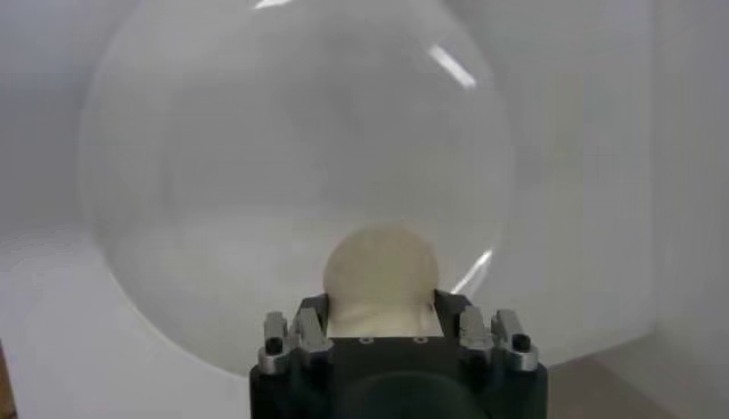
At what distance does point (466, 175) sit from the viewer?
320mm

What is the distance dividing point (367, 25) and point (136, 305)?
0.859 ft

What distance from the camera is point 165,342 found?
0.875 ft

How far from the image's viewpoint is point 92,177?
0.238m

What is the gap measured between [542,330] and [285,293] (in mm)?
262

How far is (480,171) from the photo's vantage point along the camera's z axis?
0.319 m

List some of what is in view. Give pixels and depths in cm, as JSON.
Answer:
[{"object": "plate", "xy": [204, 171], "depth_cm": 26.7}]

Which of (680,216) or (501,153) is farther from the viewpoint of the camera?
(680,216)

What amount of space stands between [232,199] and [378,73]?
0.149 metres

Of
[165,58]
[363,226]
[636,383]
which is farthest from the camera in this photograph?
[636,383]

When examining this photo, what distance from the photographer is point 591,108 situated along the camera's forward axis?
0.369m

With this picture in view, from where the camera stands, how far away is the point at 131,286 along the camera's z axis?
25.2cm

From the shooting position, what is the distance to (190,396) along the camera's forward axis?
0.932ft

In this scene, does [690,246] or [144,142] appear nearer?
[144,142]

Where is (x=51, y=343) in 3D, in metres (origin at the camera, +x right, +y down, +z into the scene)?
(-0.216, 0.087, 0.254)

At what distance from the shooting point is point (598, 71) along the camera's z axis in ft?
1.203

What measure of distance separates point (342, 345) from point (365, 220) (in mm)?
155

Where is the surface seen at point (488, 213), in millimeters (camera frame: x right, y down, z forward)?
(105, -3, 325)
